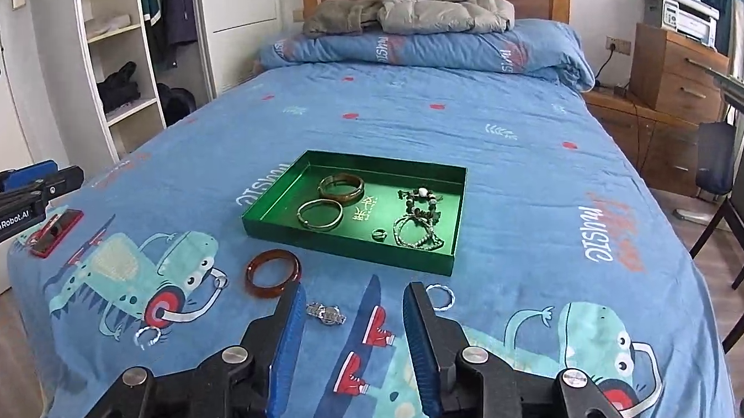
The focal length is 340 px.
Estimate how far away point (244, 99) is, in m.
1.125
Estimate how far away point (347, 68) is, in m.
1.393
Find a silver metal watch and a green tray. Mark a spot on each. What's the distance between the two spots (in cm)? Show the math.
Silver metal watch: pixel (329, 314), depth ≈ 36.2 cm
Green tray: pixel (289, 189), depth ≈ 58.6 cm
Difference across the image ≈ 16.8 cm
Depth difference = 58.6 − 36.2 = 22.4 cm
Total distance = √(difference across the image² + depth difference²) = √(16.8² + 22.4²) = 28.0 cm
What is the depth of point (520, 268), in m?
0.397
